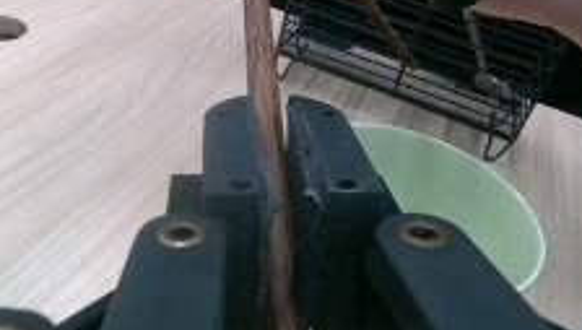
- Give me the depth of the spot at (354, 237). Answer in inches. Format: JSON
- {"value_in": 3.2}
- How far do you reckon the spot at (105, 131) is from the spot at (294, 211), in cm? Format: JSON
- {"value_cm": 32.4}
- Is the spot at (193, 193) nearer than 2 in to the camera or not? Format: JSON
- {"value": false}
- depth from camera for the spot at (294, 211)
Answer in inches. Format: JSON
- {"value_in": 3.5}
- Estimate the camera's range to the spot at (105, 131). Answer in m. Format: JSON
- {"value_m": 0.384}
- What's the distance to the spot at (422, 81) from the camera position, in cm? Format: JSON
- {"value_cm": 53.9}
